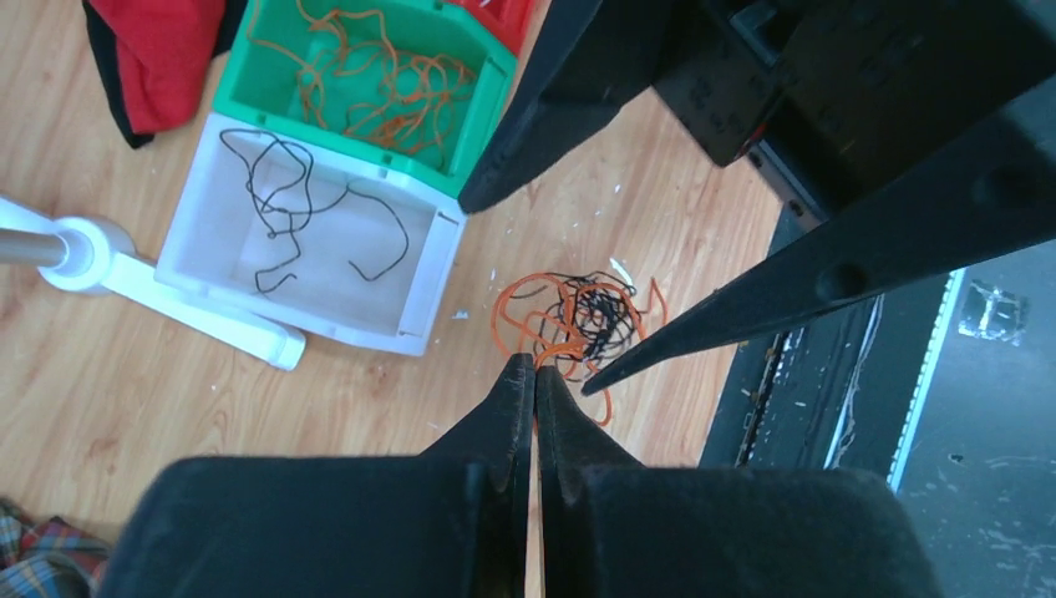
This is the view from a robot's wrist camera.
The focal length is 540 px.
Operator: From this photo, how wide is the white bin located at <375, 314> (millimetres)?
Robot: 118mm
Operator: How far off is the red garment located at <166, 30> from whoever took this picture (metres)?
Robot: 0.397m
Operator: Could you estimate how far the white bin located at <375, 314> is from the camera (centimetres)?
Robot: 43.4cm
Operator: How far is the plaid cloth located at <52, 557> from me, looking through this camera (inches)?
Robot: 15.0in
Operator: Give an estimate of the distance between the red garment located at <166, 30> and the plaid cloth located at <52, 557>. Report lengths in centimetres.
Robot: 39.3cm
